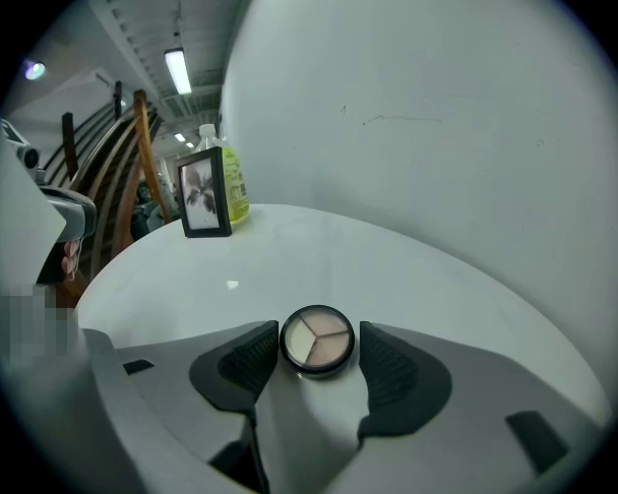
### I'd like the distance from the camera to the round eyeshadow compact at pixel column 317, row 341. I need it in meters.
0.094

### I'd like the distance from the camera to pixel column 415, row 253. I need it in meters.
0.186

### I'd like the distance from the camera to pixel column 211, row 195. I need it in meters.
0.244

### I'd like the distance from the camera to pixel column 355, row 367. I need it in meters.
0.087

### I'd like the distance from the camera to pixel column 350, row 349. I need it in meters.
0.088

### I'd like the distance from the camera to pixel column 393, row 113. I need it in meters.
0.181

